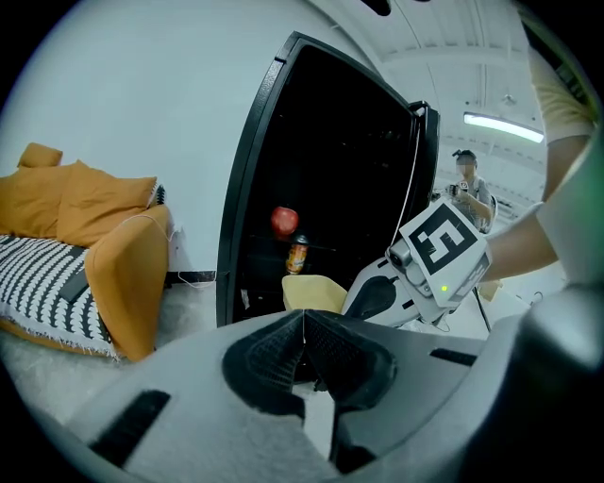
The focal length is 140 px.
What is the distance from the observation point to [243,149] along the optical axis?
0.176 meters

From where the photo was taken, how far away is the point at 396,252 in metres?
0.148

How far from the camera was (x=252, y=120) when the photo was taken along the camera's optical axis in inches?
6.51

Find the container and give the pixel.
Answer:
(311, 291)

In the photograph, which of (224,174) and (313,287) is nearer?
(313,287)

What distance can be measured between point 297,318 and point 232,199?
0.182 meters

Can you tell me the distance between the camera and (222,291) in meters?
0.229

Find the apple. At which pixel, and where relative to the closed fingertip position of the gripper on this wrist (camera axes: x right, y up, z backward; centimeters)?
[284, 222], offset (-5.4, 10.3, -24.8)

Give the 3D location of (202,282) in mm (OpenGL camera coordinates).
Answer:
(-711, -292, -870)

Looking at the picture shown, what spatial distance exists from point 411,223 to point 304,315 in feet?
0.503

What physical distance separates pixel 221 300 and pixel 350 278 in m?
0.339

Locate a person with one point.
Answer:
[464, 190]

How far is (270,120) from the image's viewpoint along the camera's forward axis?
173 millimetres

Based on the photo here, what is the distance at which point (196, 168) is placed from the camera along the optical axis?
619mm

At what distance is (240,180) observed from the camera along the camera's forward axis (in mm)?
188

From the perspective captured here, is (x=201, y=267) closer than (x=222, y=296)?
No

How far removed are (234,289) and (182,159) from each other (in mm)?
800

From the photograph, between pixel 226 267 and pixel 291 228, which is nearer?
pixel 226 267

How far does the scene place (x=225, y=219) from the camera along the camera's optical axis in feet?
0.650

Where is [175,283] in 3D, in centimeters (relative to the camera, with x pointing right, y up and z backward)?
(-86.0, -28.4, -75.1)
